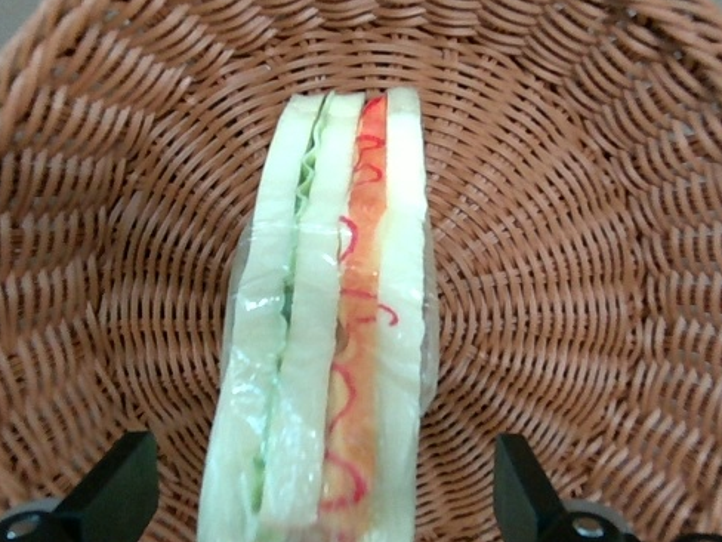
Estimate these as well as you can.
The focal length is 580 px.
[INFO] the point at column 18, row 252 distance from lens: 20.0 cm.
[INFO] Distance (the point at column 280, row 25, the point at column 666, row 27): 12.8 cm.
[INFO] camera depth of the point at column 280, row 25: 20.6 cm.
